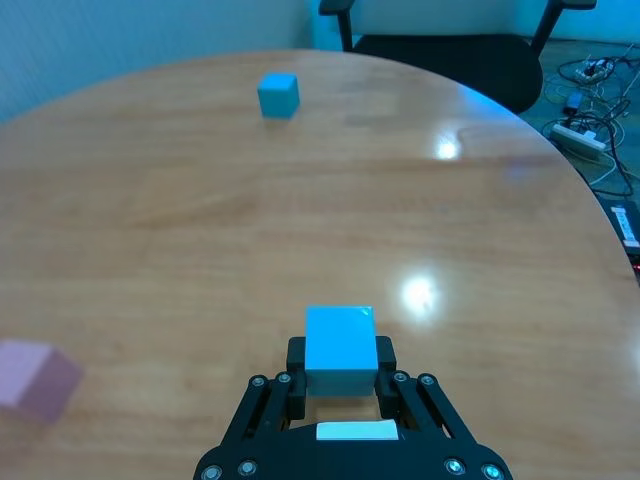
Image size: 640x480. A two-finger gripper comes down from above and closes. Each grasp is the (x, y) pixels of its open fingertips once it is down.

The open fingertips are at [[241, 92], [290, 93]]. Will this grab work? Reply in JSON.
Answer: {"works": false, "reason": "finger_hits_object"}

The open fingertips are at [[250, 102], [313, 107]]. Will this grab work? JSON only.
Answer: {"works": true}

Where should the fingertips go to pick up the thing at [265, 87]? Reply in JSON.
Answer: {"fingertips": [[255, 103], [307, 105]]}

